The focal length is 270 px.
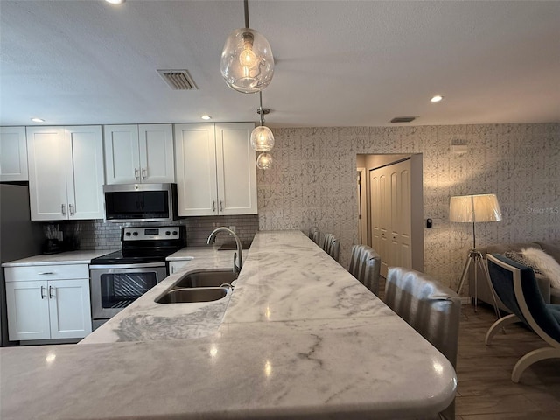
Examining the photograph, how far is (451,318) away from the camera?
2.81 feet

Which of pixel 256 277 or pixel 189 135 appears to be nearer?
pixel 256 277

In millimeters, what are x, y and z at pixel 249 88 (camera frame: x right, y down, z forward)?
(-113, -452, 1024)

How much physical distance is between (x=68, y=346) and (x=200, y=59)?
165cm

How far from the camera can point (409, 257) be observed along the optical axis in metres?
3.60

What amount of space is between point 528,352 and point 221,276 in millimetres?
2708

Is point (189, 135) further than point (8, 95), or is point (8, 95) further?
point (189, 135)

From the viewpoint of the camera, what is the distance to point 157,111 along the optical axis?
8.78 feet

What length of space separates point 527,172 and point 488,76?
216cm

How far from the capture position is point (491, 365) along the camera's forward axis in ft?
7.26

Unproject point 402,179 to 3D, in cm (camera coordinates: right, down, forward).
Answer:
(170, -42, 379)

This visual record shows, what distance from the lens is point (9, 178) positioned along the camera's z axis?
2.97 m

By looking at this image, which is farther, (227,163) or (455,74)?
(227,163)

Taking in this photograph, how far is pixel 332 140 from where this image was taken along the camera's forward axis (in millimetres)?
3438

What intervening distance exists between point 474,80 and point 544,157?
228 centimetres

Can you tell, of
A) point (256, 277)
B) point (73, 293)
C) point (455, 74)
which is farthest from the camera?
point (73, 293)

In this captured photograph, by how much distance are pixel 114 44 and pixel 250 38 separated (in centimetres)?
113

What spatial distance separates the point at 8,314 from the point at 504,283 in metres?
4.51

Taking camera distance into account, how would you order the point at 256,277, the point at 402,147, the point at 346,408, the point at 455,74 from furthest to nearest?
the point at 402,147 → the point at 455,74 → the point at 256,277 → the point at 346,408

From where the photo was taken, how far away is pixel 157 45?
1.57 meters

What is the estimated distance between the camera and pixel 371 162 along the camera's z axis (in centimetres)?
489

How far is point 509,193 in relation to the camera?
11.4 feet

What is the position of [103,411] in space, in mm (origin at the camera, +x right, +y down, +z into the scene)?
(-274, 314, 427)
